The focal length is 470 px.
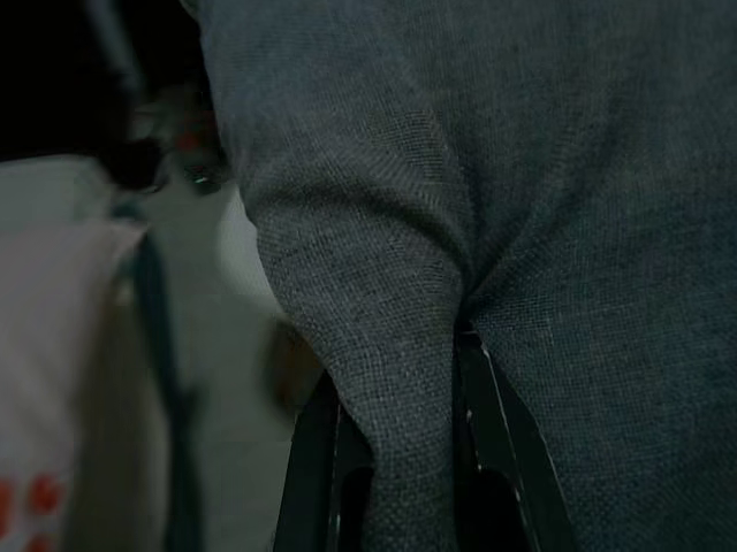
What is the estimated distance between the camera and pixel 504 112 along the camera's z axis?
105 millimetres

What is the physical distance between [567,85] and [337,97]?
5.1cm

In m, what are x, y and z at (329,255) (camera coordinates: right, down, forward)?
(-0.008, -0.004, 0.086)

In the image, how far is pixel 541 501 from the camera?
0.062 m

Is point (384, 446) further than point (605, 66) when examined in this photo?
No

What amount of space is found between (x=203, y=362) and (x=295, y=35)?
941 millimetres

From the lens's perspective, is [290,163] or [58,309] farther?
[58,309]

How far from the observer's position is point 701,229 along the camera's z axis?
3.89 inches

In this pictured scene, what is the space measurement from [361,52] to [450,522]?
0.095 meters

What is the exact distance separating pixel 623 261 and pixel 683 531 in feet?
0.171

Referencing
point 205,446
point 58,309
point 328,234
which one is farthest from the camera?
point 205,446

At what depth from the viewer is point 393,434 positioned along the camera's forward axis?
6.9 centimetres

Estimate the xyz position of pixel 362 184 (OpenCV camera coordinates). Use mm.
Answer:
(-2, -18, 90)

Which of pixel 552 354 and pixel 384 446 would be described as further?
pixel 552 354

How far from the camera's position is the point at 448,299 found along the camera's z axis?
8.6 centimetres

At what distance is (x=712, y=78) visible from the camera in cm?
10.5

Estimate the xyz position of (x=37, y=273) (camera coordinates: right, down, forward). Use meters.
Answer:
(-0.293, -0.002, 0.407)

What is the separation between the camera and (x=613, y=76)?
0.104m

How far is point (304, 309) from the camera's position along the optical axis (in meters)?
0.079

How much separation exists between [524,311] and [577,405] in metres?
0.021

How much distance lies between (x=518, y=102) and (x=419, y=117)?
2.4 centimetres

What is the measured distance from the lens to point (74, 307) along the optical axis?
1.260 ft

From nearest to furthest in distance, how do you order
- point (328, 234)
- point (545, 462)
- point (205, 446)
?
point (545, 462)
point (328, 234)
point (205, 446)
